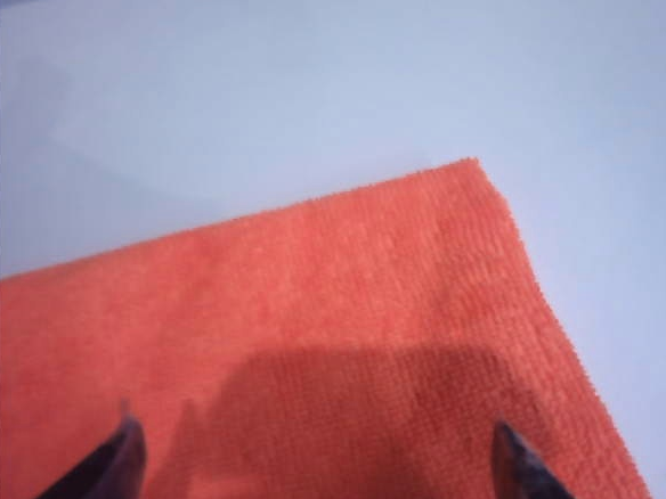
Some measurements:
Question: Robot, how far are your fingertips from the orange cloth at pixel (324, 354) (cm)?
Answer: 4.2 centimeters

